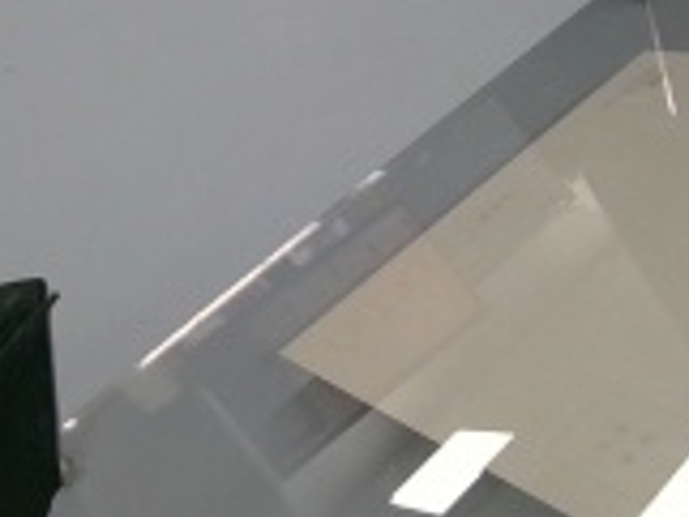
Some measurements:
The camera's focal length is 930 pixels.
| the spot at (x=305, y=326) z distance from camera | 30.7 cm |
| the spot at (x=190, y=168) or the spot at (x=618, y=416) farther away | The spot at (x=190, y=168) |
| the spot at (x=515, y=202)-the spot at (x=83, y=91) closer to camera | The spot at (x=515, y=202) |
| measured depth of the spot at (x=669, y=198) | 33.2 cm |
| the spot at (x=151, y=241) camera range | 33.5 cm |
